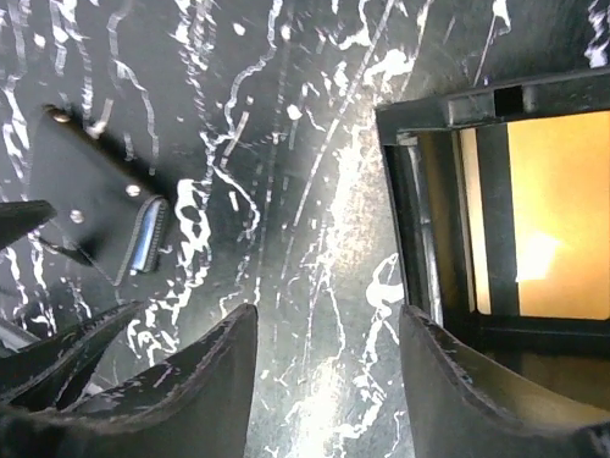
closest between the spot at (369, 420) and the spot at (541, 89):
The spot at (541, 89)
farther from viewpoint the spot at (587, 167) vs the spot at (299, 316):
The spot at (299, 316)
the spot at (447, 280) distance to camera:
188 millimeters
